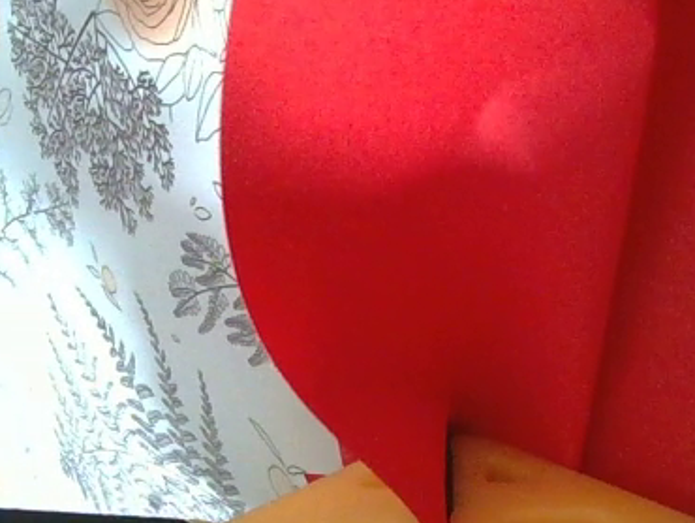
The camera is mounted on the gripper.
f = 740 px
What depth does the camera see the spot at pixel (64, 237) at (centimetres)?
21.0 centimetres.
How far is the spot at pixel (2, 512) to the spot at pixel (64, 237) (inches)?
3.8 inches.
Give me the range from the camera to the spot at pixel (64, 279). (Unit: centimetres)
22.1 centimetres.
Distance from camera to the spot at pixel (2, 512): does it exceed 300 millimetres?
No.
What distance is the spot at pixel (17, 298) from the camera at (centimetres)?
27.2 centimetres.
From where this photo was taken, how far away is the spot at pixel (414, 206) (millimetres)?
78 millimetres.
